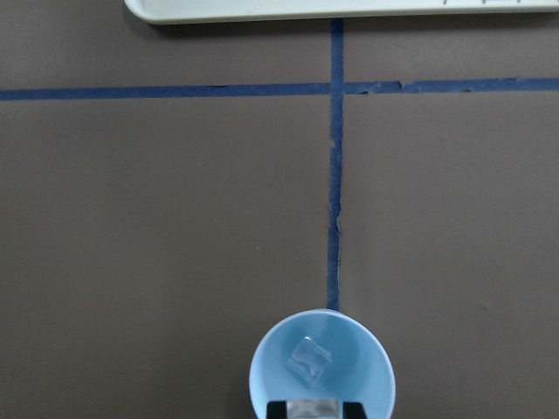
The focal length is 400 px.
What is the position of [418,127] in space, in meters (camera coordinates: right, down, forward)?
(0.105, -0.061, 0.306)

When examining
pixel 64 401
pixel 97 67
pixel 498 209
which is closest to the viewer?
pixel 498 209

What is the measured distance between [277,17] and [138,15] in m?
0.116

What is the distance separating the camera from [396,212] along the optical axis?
0.991ft

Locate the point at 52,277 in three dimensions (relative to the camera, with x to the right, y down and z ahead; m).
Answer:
(-0.187, 0.057, 0.331)

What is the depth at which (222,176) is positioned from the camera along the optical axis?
322 mm

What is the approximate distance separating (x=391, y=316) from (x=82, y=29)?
351 millimetres

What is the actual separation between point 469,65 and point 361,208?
0.136 m

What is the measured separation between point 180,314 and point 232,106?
0.560 feet

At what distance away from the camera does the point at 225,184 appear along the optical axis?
0.321m

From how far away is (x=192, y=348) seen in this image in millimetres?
310

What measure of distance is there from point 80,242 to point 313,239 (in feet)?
0.623

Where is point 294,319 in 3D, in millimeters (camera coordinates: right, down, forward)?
(8, 62, 227)

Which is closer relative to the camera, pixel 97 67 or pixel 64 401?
pixel 64 401

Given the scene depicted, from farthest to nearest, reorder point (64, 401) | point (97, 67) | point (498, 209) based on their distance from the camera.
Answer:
point (97, 67) → point (64, 401) → point (498, 209)

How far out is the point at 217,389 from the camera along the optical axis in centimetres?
30.4

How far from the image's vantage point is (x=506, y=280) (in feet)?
0.944

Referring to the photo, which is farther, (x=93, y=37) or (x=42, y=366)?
(x=93, y=37)

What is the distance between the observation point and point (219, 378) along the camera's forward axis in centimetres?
30.5

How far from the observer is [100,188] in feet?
1.094

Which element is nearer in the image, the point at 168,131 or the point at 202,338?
the point at 202,338

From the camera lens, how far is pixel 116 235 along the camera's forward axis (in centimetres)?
32.8

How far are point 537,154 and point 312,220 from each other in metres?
0.171
